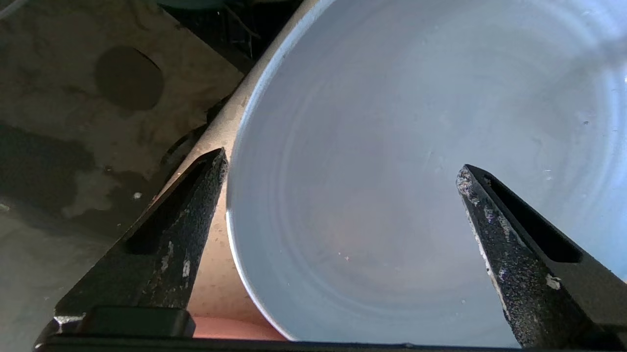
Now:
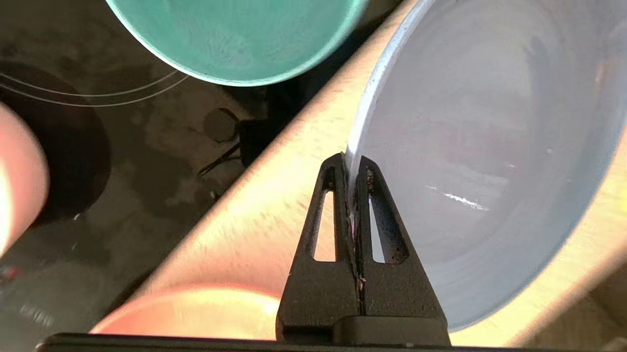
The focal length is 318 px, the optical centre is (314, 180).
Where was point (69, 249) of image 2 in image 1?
out of view
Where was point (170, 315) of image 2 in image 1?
out of view
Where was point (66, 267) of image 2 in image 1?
out of view
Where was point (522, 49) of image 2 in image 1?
out of view
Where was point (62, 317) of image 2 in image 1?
out of view
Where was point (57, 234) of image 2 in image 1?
out of view
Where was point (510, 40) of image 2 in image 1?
out of view
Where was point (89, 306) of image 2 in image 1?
out of view
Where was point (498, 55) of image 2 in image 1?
out of view
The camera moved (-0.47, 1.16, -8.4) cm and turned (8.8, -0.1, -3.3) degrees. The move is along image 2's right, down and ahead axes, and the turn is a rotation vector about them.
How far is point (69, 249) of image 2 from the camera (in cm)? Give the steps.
In image 1: out of view, so can't triangulate
Depth ≈ 22.0 cm
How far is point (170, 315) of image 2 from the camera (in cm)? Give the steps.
In image 1: out of view, so can't triangulate
Depth ≈ 22.2 cm
